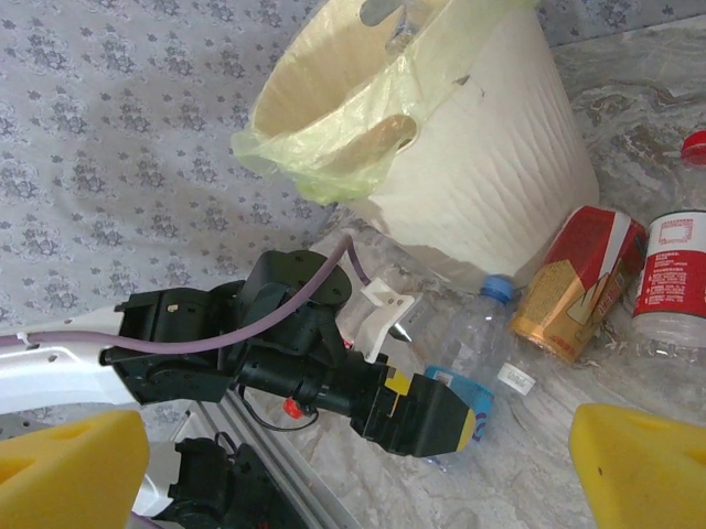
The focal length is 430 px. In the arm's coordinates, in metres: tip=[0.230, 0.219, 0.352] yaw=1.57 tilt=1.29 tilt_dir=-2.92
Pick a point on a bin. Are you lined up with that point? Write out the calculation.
Bin: pixel (485, 187)
Where the gripper would land if lowered straight down: below the image
Gap right in the image ≈ 0.010 m
Gap up in the image ≈ 0.258 m
Image right, in the arm's axes = (cos(yaw), sin(yaw)) = (cos(1.57), sin(1.57)) = (0.001, 1.000)
Image up, in the arm's axes = (-sin(yaw), cos(yaw)) = (-1.000, 0.001)
Move = gap right * image right + gap up * image up = 0.010 * (0.001, 1.000) + 0.258 * (-1.000, 0.001) = (-0.258, 0.010) m
New position = tip + move = (0.230, 0.219) + (-0.258, 0.010) = (-0.028, 0.229) m
Distance to move = sqrt((-0.258)^2 + 0.010^2) = 0.258 m
Lined up (within 0.02 m)? 0.258 >= 0.02, so no
